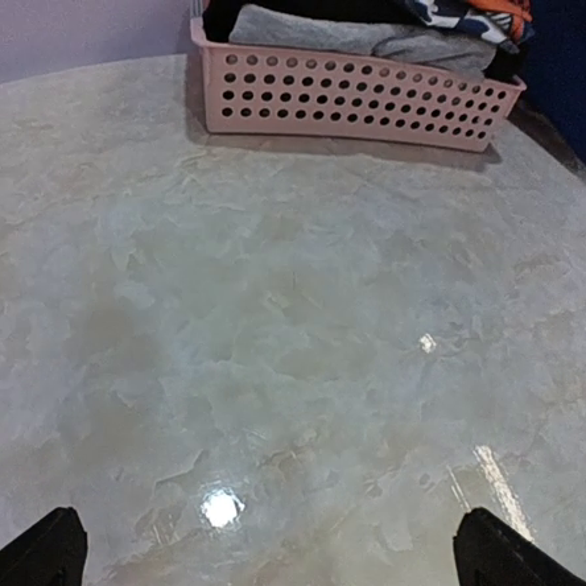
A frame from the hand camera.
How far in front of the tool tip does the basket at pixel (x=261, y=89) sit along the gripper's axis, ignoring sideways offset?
0.293 metres along the approach axis.

